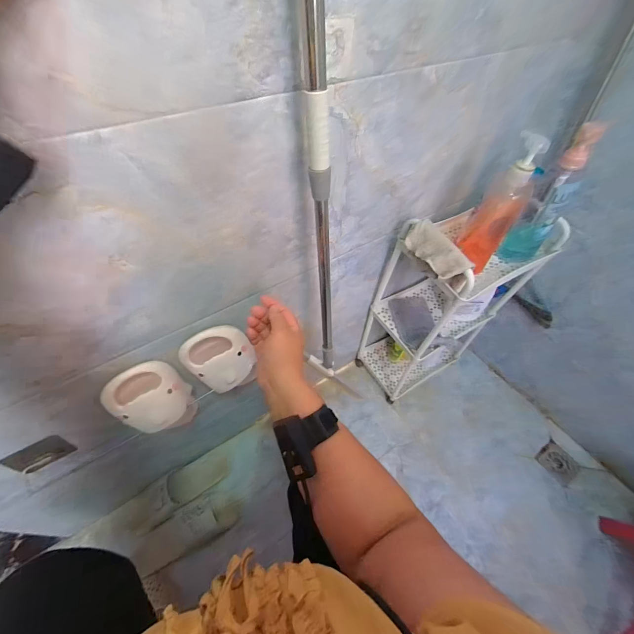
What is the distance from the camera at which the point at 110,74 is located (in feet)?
0.87

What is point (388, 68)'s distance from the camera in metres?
0.42

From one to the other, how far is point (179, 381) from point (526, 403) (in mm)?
1068

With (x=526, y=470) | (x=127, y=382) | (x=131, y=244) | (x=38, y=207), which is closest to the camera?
(x=38, y=207)

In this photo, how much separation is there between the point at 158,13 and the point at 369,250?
0.51 meters

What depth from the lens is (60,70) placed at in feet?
0.81

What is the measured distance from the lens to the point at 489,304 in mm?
869

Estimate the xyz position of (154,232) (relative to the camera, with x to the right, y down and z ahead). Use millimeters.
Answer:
(-200, -104, 377)

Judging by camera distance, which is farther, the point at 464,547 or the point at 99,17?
the point at 464,547

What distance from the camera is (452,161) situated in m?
0.67

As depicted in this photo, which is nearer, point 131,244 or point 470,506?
point 131,244

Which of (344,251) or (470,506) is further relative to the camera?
(470,506)

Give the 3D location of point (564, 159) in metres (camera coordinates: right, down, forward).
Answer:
(0.455, -0.290, 0.563)

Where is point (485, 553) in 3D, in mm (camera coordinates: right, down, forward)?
(433, 606, 786)

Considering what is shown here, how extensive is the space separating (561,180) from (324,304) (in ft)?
1.65

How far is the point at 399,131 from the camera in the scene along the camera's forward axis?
1.666 ft

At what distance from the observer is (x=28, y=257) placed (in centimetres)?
32.0

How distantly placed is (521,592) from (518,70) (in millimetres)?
1184

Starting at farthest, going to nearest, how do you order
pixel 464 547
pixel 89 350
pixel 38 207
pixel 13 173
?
pixel 464 547, pixel 89 350, pixel 38 207, pixel 13 173

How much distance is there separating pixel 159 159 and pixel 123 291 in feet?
0.58

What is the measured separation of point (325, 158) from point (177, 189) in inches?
6.97

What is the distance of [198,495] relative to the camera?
2.640 ft

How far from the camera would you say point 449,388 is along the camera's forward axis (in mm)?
1043
